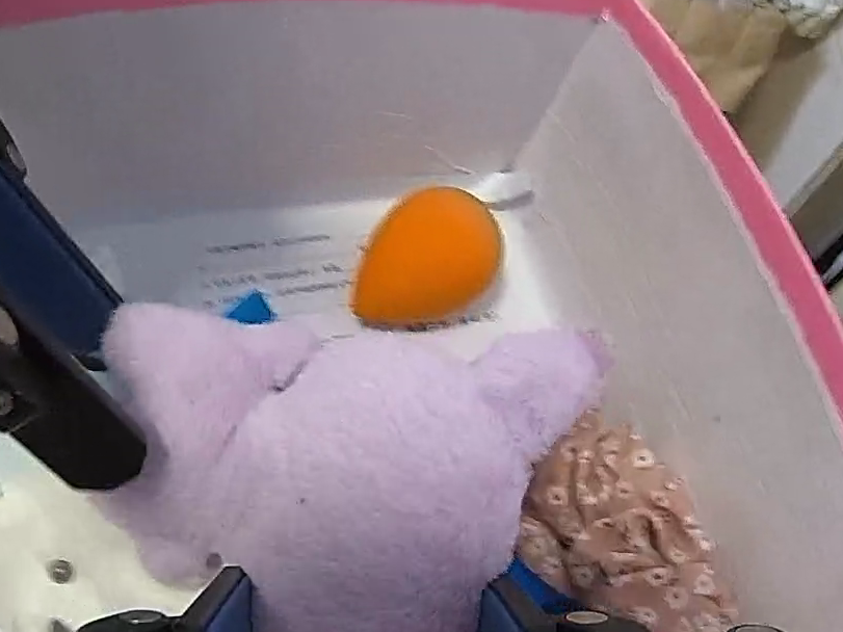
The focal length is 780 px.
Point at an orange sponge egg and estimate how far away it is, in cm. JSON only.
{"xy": [428, 253], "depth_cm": 23.6}
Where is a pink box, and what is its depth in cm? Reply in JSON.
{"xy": [815, 319], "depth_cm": 16.2}
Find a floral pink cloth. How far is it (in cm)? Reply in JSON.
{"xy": [622, 532], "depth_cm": 20.3}
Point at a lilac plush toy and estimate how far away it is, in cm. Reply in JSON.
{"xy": [371, 482], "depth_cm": 13.9}
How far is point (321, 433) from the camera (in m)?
0.146
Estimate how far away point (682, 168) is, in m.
0.193
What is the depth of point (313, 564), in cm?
14.1
